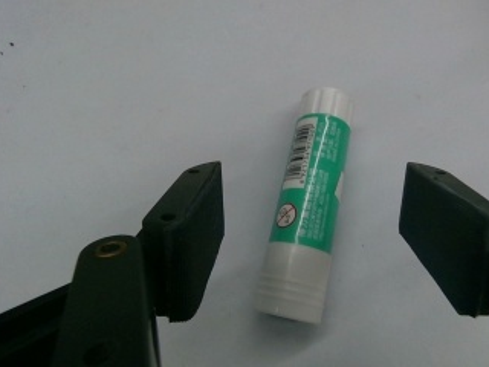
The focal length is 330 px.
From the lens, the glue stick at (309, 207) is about 126mm away.
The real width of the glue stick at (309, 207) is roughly 23mm.
